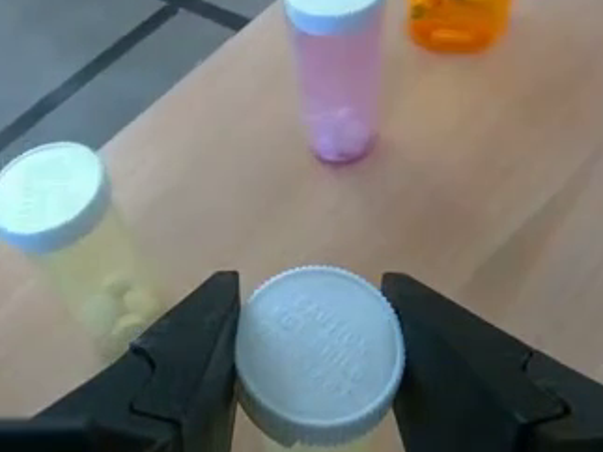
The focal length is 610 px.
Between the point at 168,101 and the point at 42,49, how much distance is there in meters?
1.965

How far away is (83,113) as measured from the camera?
172.9 cm

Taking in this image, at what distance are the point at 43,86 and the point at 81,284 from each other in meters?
1.895

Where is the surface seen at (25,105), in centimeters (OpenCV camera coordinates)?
(-84.4, -36.7, 177.5)

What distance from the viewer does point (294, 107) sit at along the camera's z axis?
0.225 metres

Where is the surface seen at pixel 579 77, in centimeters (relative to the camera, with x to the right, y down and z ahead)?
(9.9, -5.3, 22.0)

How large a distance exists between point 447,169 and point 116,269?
111mm

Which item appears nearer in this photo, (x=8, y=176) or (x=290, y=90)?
(x=8, y=176)

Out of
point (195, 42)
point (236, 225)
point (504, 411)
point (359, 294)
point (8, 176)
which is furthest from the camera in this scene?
point (195, 42)

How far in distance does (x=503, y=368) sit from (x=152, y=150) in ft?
0.563

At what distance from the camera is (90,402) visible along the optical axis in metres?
0.061

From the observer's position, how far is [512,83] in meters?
0.222

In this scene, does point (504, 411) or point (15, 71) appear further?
point (15, 71)

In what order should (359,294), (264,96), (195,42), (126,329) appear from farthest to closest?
1. (195,42)
2. (264,96)
3. (126,329)
4. (359,294)

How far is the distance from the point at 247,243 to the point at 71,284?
0.200 ft

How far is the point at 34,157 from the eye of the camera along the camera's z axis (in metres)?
0.133

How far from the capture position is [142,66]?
5.995 ft

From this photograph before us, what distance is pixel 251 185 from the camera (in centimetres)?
20.4

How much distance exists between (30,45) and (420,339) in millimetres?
2185

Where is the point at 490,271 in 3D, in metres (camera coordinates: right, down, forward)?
(0.053, 0.013, 0.176)

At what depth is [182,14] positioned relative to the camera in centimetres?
196.8

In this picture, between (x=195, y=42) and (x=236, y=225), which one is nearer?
(x=236, y=225)

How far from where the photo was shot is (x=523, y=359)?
7.6 cm
